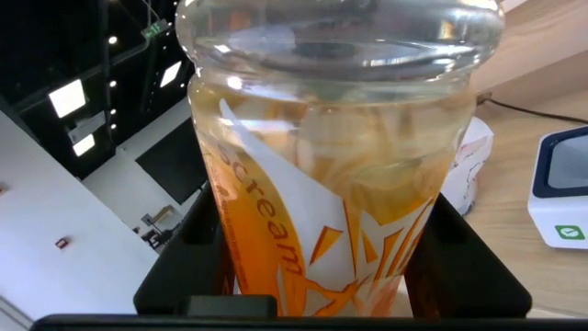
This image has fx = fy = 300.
**Question:** Work out how far the point at (x=556, y=262) is from the camera's viewpoint. Use centimetres. Format: JSON
**Answer:** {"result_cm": 29.8}

**Question:** which one closer to camera, the point at (x=207, y=265) or the point at (x=520, y=17)? Format: JSON
**Answer:** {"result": "point at (x=207, y=265)"}

**Question:** Distance of the point at (x=491, y=210) relative to the point at (x=515, y=113)? Use centimetres. Format: JSON
**Answer:** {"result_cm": 23.7}

**Question:** Judging from the image, how far is the point at (x=152, y=308) from the point at (x=532, y=65)? Use centimetres. Format: JSON
**Answer:** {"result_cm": 75.5}

**Question:** Next: the point at (x=152, y=308) or the point at (x=491, y=210), which is closer to the camera? Format: JSON
**Answer:** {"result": "point at (x=152, y=308)"}

**Question:** Give the depth of the point at (x=515, y=113) relative to the camera. Use centimetres. Format: JSON
**Answer:** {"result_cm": 53.0}

**Question:** Checking: how far is the point at (x=520, y=17) from the point at (x=207, y=265)? Use centimetres. Format: JSON
**Answer:** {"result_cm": 70.4}

**Question:** is the point at (x=532, y=65) further away than 100 cm from cam
Format: JSON
**Answer:** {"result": false}

